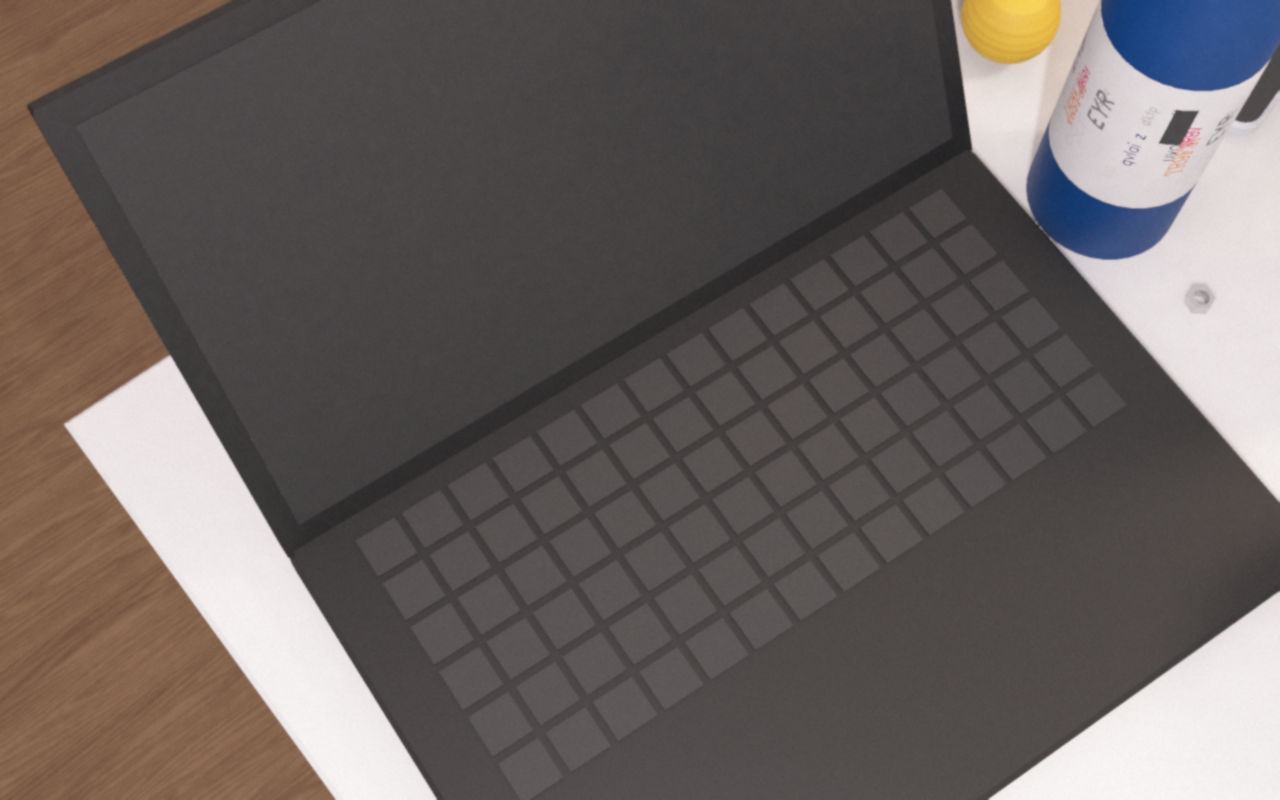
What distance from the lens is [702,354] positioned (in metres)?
0.639

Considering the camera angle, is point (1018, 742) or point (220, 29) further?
point (1018, 742)

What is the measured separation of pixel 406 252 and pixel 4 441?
3.003 ft

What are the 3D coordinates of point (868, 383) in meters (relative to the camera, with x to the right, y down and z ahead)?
(0.085, -0.006, 0.636)

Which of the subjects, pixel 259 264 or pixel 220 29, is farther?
pixel 259 264

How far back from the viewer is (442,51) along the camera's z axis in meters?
0.537

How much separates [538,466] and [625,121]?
0.128 metres

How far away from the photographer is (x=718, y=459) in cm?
62.2

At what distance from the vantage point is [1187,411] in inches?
24.93

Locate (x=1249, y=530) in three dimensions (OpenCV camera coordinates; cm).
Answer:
(21.8, 4.7, 61.4)

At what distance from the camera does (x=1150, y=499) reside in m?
0.619

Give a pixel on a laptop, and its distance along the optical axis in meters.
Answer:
(664,389), 0.633 meters

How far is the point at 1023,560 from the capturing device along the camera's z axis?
1.996 feet

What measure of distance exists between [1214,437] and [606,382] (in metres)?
0.224

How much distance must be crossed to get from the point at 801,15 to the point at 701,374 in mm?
134

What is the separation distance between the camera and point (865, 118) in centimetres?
64.2

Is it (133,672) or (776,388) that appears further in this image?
(133,672)

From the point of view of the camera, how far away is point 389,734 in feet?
1.941
